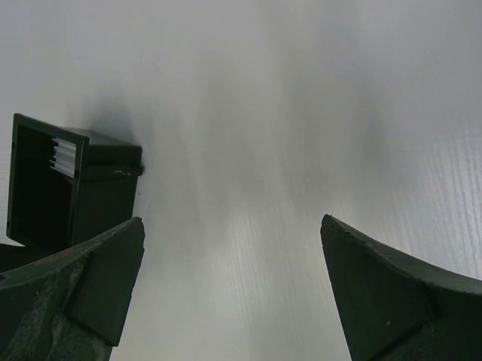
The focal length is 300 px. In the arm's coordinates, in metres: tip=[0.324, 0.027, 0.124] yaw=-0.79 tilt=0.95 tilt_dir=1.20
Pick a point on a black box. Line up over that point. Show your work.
Black box: at (47, 186)
Going straight down, the gripper lands at: (300, 204)
Error right in the picture ≈ -0.292 m
Error up in the picture ≈ 0.008 m
Picture right, in the arm's axes = (cos(yaw), sin(yaw)) = (cos(-0.79), sin(-0.79)) = (0.704, -0.710)
Picture up, in the arm's axes = (-sin(yaw), cos(yaw)) = (0.710, 0.704)
Move = error right × picture right + error up × picture up = -0.292 × (0.704, -0.710) + 0.008 × (0.710, 0.704) = (-0.200, 0.213) m
New position = tip + move = (0.324, 0.027) + (-0.200, 0.213) = (0.124, 0.240) m
Distance to move = √((-0.200)² + 0.213²) = 0.292 m
Lined up before the move (within 0.02 m)? 0.292 ≥ 0.02, so no
